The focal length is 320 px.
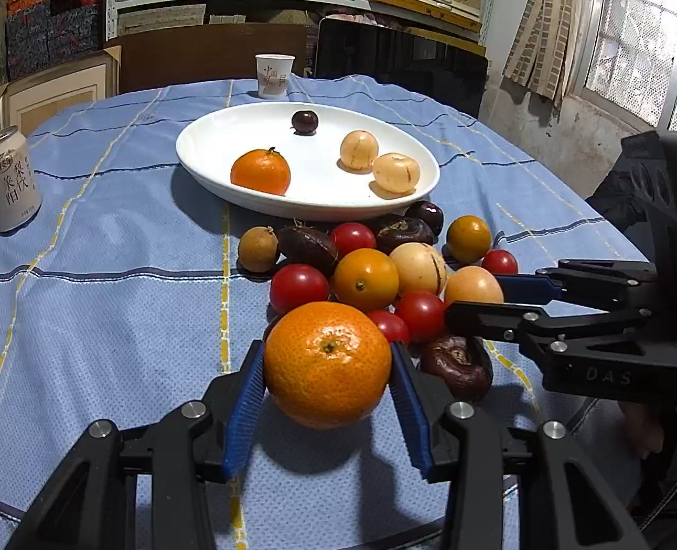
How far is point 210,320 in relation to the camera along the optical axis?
16.9 centimetres

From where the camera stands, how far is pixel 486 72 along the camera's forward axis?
1.44 m

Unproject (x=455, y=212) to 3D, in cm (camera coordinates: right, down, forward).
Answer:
(11.8, -6.2, 30.4)

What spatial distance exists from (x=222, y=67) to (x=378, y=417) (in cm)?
143.9

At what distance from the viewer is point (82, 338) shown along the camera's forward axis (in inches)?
5.36

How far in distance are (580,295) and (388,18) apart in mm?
1703

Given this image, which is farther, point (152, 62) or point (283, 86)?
point (152, 62)

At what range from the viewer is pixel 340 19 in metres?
1.14

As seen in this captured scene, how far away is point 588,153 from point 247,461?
1696 millimetres

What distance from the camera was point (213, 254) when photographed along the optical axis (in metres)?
0.21

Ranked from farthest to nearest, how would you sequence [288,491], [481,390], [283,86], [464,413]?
1. [283,86]
2. [481,390]
3. [288,491]
4. [464,413]

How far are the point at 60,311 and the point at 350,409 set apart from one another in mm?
182

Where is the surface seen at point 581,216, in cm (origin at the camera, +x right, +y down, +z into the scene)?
(35.1, -8.1, 36.1)

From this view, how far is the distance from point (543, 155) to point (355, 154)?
156.7cm

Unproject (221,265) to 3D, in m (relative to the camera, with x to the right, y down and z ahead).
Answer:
(-0.077, -0.006, 0.201)

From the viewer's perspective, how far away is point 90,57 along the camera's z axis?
79.3 cm

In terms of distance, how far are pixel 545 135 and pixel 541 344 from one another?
1710 mm

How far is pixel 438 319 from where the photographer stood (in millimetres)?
169

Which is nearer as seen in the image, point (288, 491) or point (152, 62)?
point (288, 491)

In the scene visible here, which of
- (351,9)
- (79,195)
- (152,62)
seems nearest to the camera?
(79,195)

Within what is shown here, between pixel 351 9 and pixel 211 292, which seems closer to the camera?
pixel 211 292

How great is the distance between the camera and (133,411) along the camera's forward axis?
0.391ft

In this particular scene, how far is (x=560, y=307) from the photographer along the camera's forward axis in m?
0.22
